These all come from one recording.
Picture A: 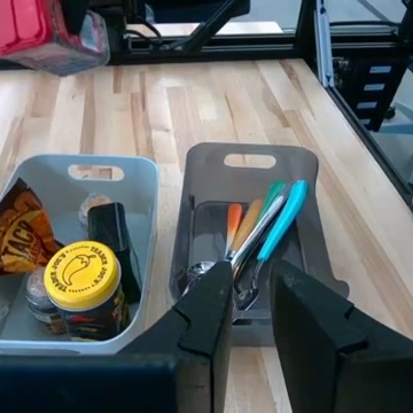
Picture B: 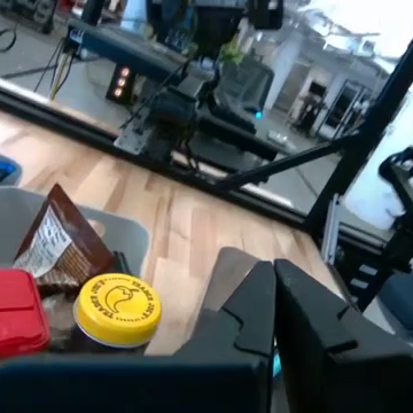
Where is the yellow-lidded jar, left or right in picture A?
Left
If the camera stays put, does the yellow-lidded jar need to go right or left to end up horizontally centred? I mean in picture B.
Right
